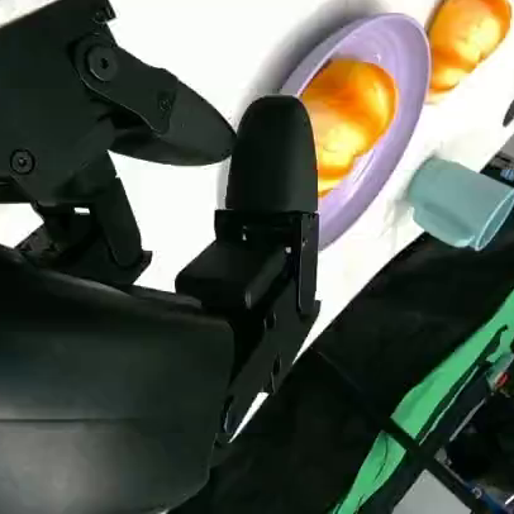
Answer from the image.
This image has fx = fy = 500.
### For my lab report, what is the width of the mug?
11.1 centimetres

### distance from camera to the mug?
52.7 centimetres

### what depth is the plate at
35.5 centimetres

